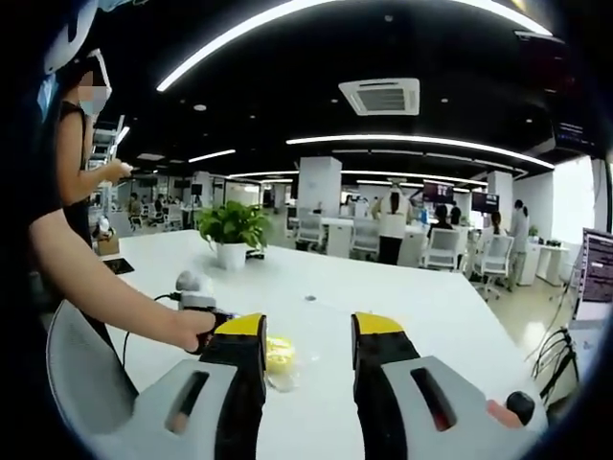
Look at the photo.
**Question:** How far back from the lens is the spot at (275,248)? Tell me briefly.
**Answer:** I'd say 1.37 m.

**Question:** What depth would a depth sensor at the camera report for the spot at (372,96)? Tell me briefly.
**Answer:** Around 2.05 m.

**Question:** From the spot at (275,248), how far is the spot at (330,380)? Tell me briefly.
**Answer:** Estimated: 1.12 m.

